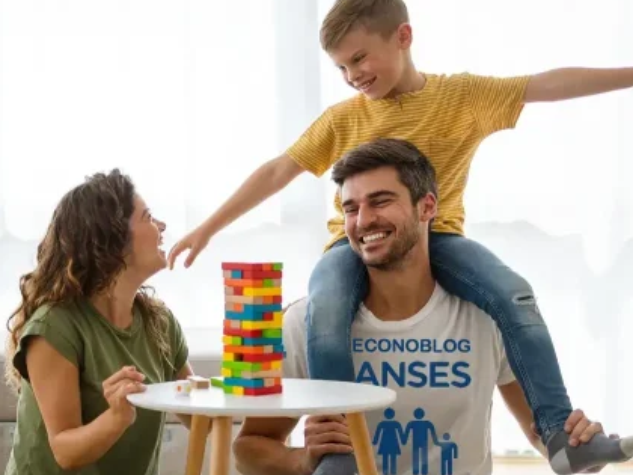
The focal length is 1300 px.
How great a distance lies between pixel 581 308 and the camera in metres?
4.65

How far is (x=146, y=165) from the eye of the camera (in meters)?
4.79

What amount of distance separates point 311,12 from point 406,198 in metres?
2.36

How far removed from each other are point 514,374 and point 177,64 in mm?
2613

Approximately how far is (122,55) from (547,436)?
2876 millimetres

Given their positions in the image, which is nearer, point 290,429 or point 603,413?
point 290,429

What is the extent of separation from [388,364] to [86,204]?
25.6 inches

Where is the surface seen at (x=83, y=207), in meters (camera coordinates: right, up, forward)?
(-0.44, 0.06, 2.43)

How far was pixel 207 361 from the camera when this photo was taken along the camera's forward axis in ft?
12.0

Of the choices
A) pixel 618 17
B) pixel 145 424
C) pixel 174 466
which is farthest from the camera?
pixel 618 17

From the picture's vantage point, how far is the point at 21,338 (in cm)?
230

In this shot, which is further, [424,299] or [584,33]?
[584,33]

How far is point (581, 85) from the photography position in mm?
2704

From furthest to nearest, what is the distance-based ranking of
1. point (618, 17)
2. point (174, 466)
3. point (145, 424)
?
point (618, 17) > point (174, 466) > point (145, 424)

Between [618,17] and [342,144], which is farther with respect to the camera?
[618,17]

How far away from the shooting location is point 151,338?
2.52 meters

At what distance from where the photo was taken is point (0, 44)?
4.84 m

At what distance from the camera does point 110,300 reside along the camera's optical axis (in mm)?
2446

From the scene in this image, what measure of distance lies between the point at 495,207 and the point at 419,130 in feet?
6.51

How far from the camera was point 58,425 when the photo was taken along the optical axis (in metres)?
2.25

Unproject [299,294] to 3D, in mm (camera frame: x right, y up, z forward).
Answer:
(-62, -205, 4669)

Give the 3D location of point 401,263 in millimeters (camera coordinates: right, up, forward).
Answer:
(162, -49, 2492)

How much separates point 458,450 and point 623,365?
227 centimetres
